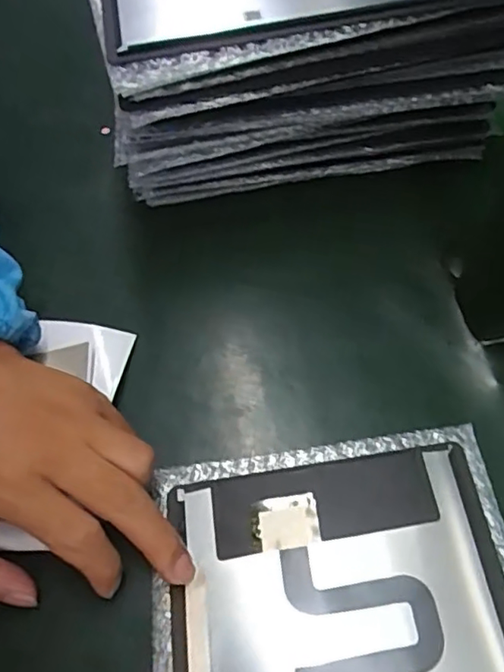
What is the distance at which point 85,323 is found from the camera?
369mm

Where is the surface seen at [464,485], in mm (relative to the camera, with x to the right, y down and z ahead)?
(118, 82, 313)

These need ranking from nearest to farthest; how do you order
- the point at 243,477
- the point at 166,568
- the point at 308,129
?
the point at 166,568, the point at 243,477, the point at 308,129

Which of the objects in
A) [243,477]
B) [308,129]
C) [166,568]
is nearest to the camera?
[166,568]

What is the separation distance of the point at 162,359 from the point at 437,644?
213 millimetres

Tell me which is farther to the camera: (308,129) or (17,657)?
(308,129)

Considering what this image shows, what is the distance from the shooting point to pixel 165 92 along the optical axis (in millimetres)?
325

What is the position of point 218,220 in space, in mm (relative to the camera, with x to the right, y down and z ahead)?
(-24, -86, 422)

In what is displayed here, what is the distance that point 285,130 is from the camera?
0.374 m

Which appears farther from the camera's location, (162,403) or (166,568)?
(162,403)

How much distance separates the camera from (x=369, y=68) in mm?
344

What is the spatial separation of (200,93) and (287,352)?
0.164 meters

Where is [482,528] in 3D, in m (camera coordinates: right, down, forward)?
(0.123, 0.102, 0.302)

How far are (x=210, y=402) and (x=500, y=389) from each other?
0.173 metres

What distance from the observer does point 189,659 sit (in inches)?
10.94

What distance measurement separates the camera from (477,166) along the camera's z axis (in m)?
0.436

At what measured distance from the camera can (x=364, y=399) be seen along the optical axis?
33.9cm

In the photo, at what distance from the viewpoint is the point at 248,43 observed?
31.1 cm

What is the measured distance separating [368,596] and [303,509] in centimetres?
5.1

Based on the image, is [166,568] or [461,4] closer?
[166,568]

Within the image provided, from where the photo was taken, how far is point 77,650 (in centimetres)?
30.4

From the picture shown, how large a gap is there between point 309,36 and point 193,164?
0.370ft

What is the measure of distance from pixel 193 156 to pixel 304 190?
9.7 cm
